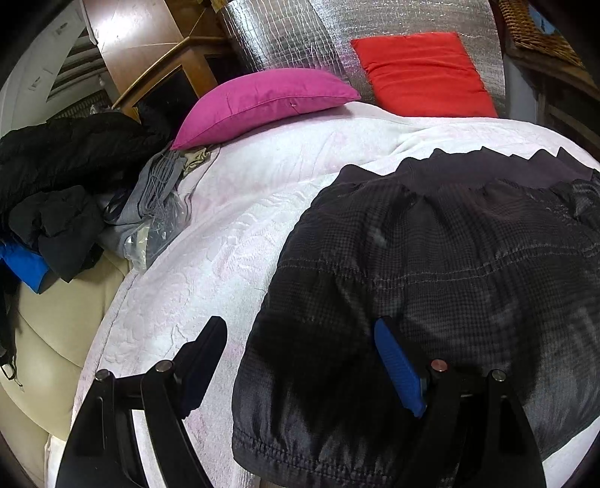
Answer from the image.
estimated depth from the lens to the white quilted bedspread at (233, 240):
31.6 cm
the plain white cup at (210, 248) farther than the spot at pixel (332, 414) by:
plain white cup not found
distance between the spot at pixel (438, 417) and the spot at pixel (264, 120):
48.0 cm
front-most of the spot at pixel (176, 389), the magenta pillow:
the spot at pixel (176, 389)
